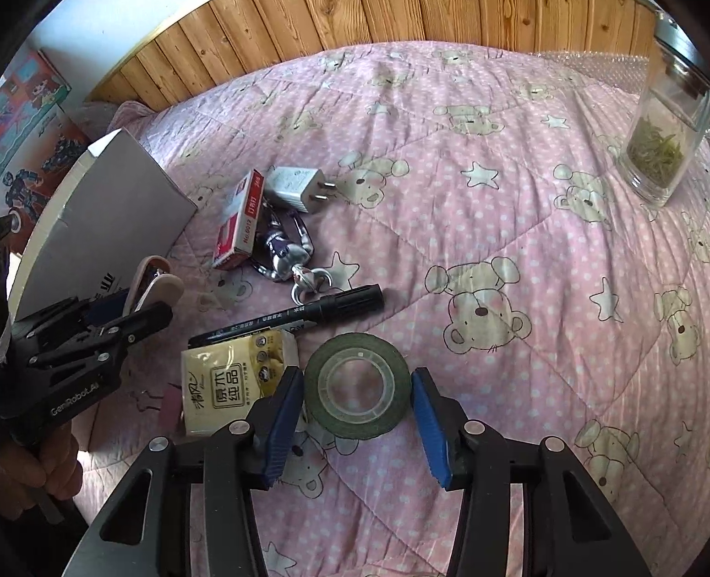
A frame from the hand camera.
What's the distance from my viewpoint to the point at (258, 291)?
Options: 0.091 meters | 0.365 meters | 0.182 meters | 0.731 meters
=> 0.182 meters
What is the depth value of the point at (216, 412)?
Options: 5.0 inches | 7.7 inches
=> 5.0 inches
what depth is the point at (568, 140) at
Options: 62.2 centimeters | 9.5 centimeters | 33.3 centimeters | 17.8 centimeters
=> 17.8 centimeters
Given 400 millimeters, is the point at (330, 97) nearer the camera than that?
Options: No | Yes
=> Yes
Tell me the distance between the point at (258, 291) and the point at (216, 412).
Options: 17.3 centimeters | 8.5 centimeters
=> 8.5 centimeters
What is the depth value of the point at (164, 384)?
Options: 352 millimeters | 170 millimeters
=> 170 millimeters
